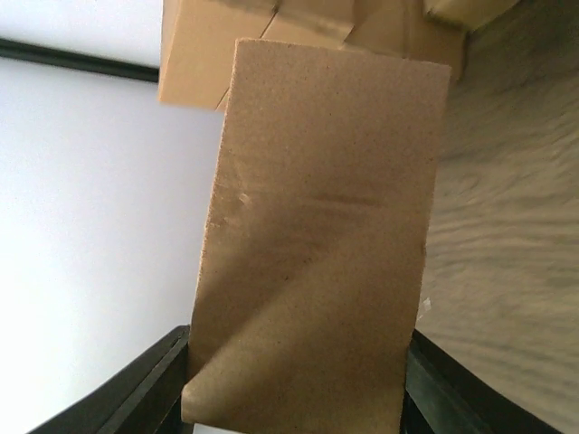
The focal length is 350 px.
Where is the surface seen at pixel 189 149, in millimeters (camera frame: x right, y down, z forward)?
(-230, -158, 827)

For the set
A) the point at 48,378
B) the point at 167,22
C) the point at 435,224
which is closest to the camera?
the point at 167,22

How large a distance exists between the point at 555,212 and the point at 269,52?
0.832 feet

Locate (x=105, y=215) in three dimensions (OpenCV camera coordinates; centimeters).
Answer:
(-38.5, -0.3, 74.1)

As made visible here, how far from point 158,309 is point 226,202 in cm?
75.9

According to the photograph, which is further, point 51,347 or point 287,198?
point 51,347

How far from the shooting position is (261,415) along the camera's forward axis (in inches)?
3.12

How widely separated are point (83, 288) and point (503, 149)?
2.479 ft

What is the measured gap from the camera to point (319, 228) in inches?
3.19

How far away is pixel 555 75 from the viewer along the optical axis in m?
0.248

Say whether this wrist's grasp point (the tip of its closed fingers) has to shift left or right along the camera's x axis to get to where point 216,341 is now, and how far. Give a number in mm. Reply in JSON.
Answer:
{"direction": "left", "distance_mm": 18}

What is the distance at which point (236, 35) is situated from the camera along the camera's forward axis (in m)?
0.258

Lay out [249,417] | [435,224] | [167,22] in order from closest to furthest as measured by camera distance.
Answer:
1. [249,417]
2. [167,22]
3. [435,224]

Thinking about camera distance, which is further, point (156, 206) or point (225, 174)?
point (156, 206)

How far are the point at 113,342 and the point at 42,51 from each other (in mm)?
614

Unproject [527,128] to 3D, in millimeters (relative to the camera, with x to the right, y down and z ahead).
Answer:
(181, -67, 264)

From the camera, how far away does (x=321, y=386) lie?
7.9cm

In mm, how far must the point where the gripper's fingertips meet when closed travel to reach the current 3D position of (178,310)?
746

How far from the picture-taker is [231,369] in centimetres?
8.0

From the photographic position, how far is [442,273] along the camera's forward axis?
333 mm

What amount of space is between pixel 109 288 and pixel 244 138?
760mm

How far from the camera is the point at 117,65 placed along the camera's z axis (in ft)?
2.511

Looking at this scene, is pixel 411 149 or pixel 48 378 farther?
pixel 48 378

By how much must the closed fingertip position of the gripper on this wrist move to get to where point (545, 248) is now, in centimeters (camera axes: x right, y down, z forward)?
(18.3, -1.2, 15.5)

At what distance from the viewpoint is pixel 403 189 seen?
0.263ft

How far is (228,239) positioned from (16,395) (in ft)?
2.691

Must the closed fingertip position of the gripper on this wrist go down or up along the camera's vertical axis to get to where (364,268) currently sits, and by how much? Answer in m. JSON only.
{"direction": "up", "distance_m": 0.023}
